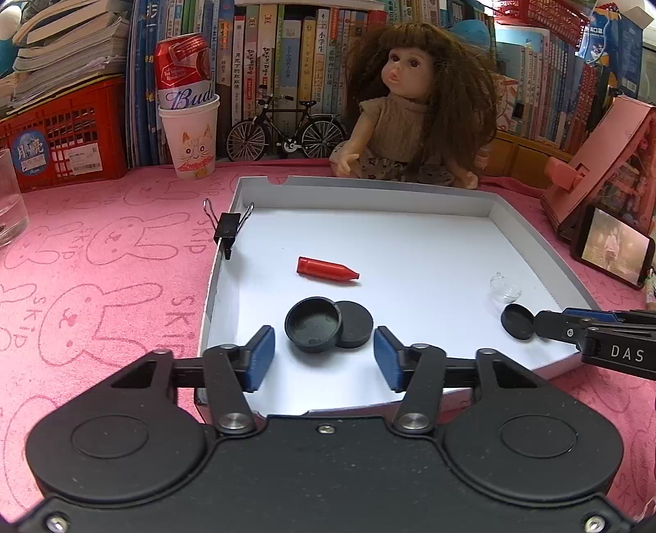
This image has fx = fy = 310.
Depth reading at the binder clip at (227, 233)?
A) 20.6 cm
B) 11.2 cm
A
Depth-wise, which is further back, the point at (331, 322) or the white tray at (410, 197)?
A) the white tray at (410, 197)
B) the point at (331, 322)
A
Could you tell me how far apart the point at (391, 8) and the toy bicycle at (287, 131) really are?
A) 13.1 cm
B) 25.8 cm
B
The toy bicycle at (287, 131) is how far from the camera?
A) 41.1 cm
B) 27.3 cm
A
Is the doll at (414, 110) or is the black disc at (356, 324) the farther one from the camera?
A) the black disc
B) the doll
B
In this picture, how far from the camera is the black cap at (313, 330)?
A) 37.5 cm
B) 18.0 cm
B
